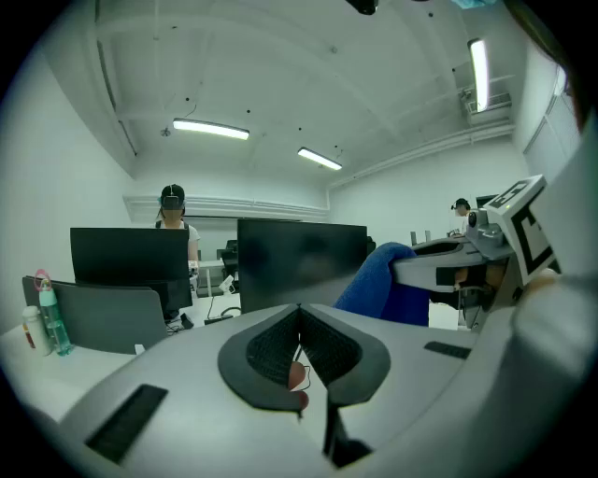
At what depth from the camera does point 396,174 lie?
8.846ft

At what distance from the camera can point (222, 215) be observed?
3062 millimetres

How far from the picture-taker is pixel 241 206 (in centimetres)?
307.3

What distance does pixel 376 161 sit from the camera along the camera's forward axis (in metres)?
3.064

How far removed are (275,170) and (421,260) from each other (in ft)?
12.752

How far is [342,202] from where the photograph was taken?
3.940m

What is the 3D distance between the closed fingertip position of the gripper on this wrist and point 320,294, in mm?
435

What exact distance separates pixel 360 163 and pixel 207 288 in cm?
476.1

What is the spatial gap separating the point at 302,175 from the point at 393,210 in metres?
2.629

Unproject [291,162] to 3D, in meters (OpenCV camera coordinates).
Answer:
(-0.160, -1.948, 3.466)

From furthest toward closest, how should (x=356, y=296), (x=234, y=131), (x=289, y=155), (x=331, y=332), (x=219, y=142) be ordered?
1. (x=289, y=155)
2. (x=219, y=142)
3. (x=234, y=131)
4. (x=356, y=296)
5. (x=331, y=332)

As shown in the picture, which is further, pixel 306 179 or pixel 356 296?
pixel 306 179

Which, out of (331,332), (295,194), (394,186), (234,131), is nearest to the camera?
(331,332)

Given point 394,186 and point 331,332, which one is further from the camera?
point 394,186

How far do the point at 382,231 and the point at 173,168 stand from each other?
4902 mm

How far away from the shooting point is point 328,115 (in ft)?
6.999

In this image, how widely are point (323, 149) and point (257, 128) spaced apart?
63.59 inches

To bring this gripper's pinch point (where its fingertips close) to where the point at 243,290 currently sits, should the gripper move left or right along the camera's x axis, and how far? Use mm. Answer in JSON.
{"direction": "left", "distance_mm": 155}

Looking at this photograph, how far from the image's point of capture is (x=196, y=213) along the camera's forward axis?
2.737 m

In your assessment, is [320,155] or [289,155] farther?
[289,155]

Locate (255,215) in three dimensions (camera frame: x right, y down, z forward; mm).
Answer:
(-1043, -540, 3437)

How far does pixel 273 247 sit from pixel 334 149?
11.767 ft

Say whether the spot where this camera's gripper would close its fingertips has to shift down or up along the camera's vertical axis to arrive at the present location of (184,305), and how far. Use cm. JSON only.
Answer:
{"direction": "down", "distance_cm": 26.5}

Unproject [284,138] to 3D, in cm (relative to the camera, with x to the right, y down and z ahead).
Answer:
(-27.2, -212.3, 268.5)

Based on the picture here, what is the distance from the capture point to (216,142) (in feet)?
7.793

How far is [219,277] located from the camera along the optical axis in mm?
2785

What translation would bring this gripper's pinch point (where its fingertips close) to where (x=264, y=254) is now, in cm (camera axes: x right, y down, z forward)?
(-10.0, -0.2, 28.6)
